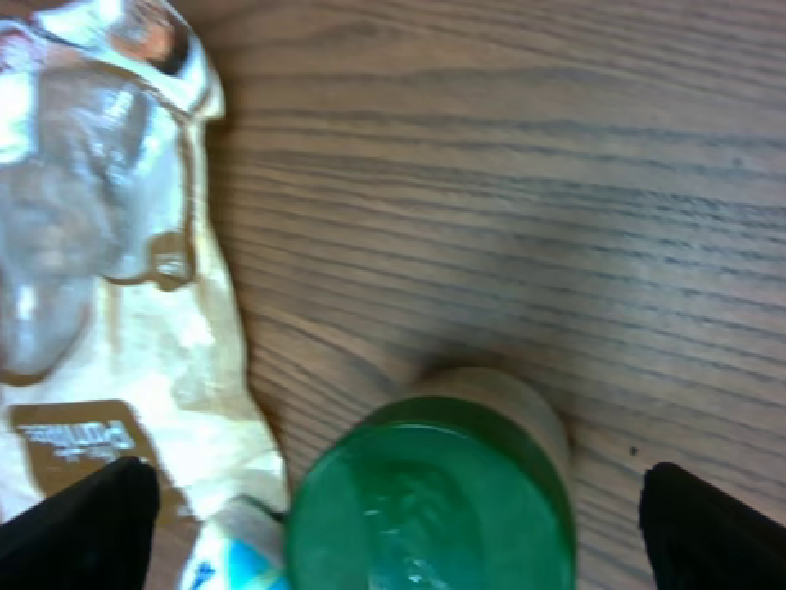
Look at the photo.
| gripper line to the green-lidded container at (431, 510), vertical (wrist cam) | 0.014 meters down |
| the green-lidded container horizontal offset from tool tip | 0.005 meters right |
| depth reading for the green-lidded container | 0.108 meters |
